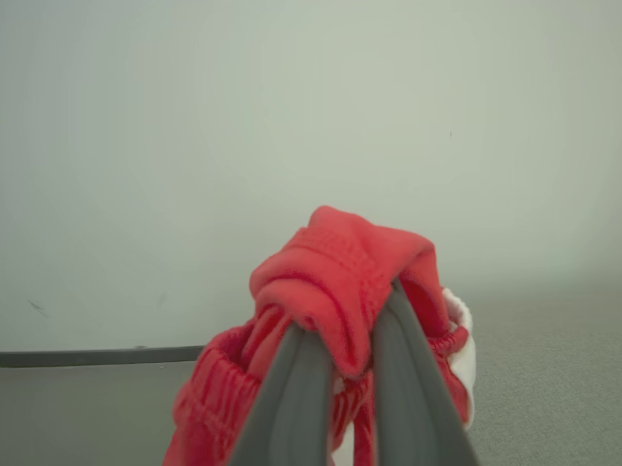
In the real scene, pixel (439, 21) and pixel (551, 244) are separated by 22 inches, point to point.
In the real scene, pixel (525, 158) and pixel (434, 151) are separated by 8 inches, point to point.
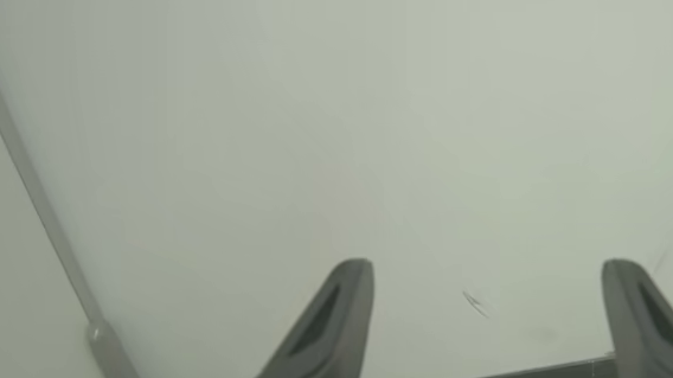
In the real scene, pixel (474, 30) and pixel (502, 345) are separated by 18 inches, point to point.
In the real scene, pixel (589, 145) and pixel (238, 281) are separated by 20 inches, point to point.
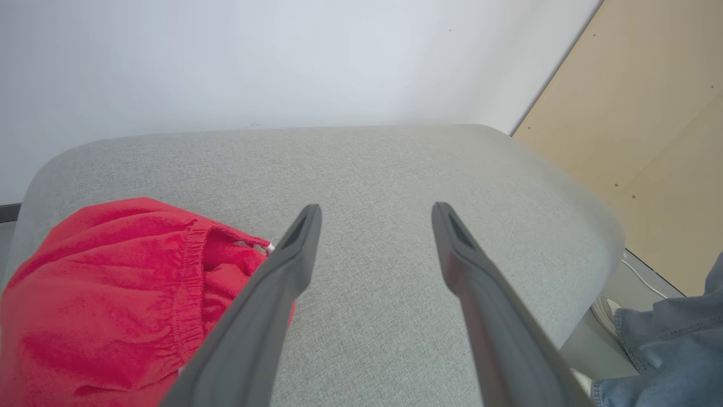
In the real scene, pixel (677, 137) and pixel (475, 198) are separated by 30 inches, point to point.
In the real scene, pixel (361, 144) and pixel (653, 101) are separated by 35 inches, point to point.
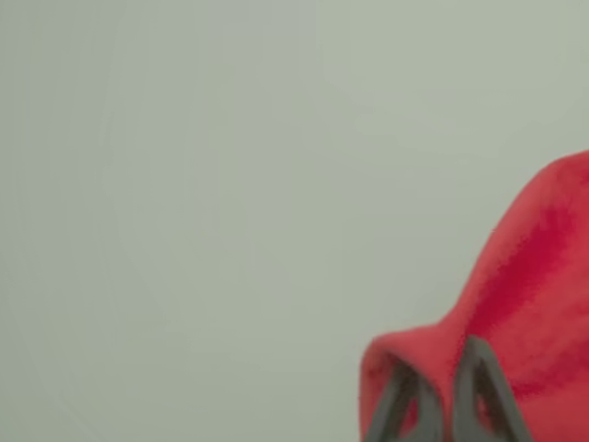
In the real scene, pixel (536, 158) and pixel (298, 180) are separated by 13 inches, point to point.
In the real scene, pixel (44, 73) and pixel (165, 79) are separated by 4 inches, point to point.
